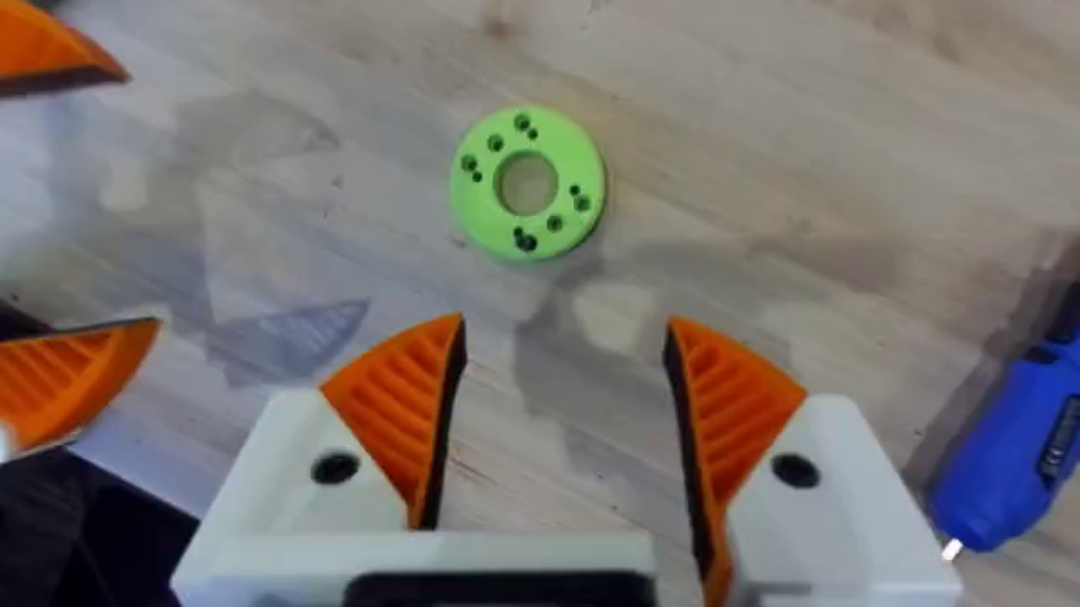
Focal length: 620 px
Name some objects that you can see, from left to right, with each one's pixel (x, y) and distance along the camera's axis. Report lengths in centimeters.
- green round disc: [480, 159], 35.5 cm
- blue screwdriver: [1013, 464], 32.5 cm

